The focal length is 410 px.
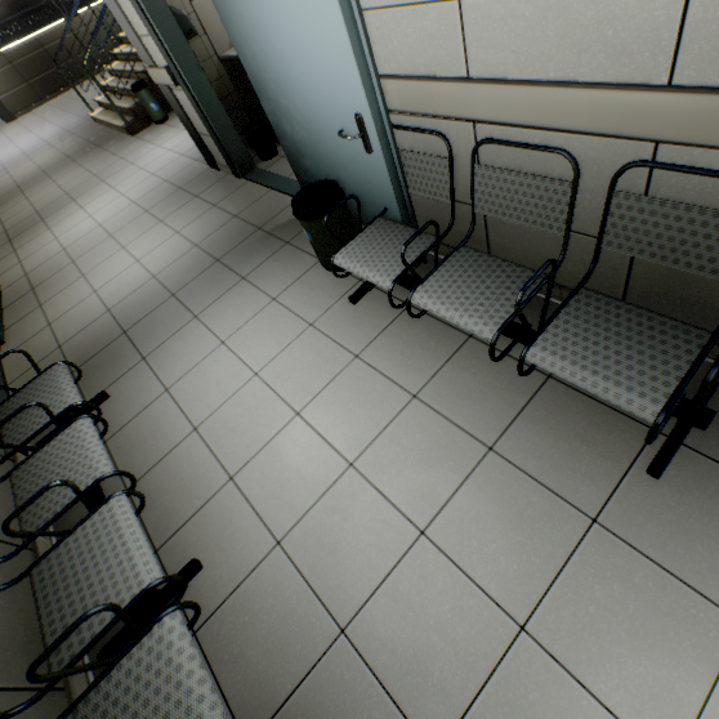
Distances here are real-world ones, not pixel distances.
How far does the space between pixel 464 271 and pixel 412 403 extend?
29.9 inches

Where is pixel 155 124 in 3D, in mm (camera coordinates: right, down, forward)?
(-3666, -4254, 7410)

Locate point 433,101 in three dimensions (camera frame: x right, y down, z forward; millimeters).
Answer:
(363, -1259, 1936)

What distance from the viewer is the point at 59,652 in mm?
1595

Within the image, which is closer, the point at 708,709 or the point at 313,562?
the point at 708,709

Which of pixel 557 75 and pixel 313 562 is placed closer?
pixel 557 75

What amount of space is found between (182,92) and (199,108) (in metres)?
0.33

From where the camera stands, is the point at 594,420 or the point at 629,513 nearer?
the point at 629,513

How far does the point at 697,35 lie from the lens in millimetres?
1133

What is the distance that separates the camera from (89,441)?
2.23 m

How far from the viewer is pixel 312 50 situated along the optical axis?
2.09 m

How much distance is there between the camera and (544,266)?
1.63 meters

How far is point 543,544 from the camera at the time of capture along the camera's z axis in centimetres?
168

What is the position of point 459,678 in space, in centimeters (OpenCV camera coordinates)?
(37, 115, 153)

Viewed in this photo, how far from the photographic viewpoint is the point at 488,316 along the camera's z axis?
1.85 meters

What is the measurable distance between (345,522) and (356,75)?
2154 millimetres

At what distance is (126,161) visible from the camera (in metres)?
6.56

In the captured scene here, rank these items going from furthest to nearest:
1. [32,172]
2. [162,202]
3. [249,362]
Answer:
[32,172] > [162,202] > [249,362]

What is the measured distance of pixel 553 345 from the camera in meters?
1.65

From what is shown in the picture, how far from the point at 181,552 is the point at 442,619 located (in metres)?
1.36

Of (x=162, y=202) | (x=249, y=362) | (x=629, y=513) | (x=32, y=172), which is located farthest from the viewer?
(x=32, y=172)

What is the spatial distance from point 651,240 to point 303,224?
2.09 metres

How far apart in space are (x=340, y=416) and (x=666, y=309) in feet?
5.66
